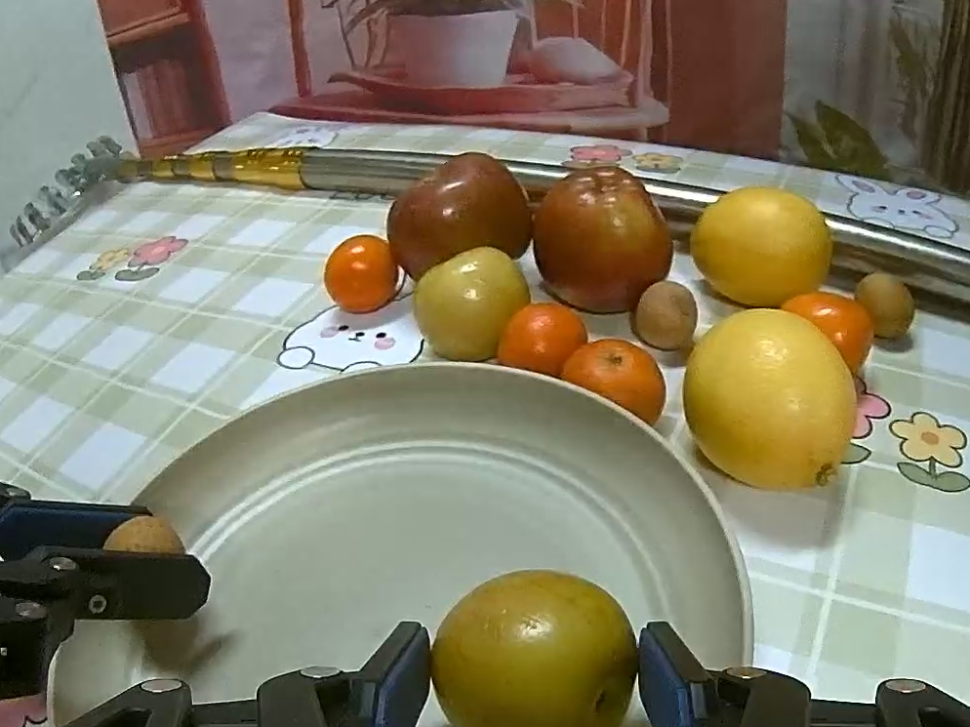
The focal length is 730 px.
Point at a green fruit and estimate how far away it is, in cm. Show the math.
Location: (467, 296)
Edge pixels: (421, 329), (526, 283)
Apparent span = √((526 − 421)² + (329 − 283)²) = 115 px
True span ≈ 4.5 cm
Depth = focal length × true span ÷ apparent span = 730 × 4.5 ÷ 115 = 28.6 cm
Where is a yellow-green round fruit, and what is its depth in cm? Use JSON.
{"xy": [538, 652], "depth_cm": 12.9}
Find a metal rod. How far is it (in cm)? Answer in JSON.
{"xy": [949, 278], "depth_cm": 29.1}
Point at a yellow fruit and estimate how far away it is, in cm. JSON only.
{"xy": [765, 388], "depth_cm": 20.8}
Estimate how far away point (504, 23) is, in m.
0.617
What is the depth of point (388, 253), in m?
0.317
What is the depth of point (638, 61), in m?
0.612
